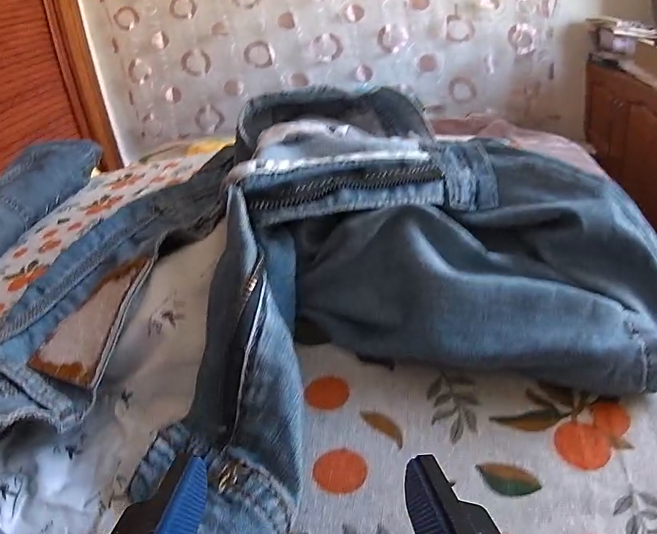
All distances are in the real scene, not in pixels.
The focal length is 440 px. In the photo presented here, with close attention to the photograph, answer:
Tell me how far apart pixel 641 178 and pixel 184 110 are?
83.30 inches

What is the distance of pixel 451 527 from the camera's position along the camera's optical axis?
7.4 centimetres

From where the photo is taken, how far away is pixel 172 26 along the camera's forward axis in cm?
190.0

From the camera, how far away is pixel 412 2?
6.033ft

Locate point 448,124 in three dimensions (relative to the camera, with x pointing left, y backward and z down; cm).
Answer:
(-40.9, -146.8, -49.9)

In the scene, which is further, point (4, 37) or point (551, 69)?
point (551, 69)

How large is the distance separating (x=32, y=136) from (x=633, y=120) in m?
2.155

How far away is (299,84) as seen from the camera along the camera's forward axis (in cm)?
206.0

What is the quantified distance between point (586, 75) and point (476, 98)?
618 mm

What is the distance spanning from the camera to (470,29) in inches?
73.29

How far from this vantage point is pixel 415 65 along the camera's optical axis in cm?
199.5

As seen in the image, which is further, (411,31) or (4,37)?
(411,31)

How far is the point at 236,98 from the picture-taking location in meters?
2.096

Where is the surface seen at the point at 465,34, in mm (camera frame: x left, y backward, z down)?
(-647, -1878, -1126)

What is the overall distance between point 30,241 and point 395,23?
2.011 m

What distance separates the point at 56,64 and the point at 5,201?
1038 millimetres

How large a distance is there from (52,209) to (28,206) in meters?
0.027

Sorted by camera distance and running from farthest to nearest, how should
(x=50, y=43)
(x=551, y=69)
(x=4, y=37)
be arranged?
1. (x=551, y=69)
2. (x=50, y=43)
3. (x=4, y=37)

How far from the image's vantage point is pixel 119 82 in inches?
79.83

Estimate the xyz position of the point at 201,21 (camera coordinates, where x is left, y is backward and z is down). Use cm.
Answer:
(56.8, -189.5, -121.4)

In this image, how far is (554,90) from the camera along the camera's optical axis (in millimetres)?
1928

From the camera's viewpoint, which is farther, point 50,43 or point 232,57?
point 232,57

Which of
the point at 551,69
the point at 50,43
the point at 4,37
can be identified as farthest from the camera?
the point at 551,69
